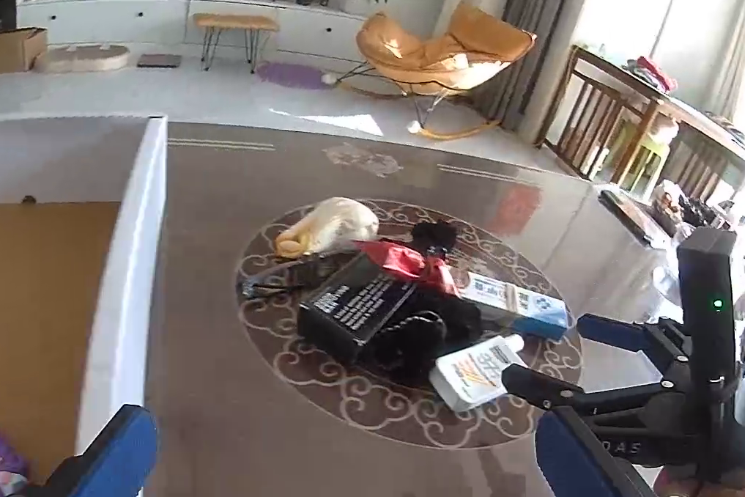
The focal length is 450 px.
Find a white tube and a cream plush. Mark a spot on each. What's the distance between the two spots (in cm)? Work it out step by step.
White tube: pixel (477, 373), depth ≈ 34.8 cm
Cream plush: pixel (341, 223), depth ≈ 42.3 cm
Gap in the image plane ≈ 16.9 cm
Depth gap = 42.3 − 34.8 = 7.5 cm
Distance = √(gap in the image plane² + depth gap²) = √(16.9² + 7.5²) = 18.5 cm
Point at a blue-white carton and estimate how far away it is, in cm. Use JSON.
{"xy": [517, 307], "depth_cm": 41.4}
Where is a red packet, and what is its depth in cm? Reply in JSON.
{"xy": [407, 263], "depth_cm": 37.1}
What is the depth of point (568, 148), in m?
2.33
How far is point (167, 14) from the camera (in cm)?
223.0
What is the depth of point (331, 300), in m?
0.35
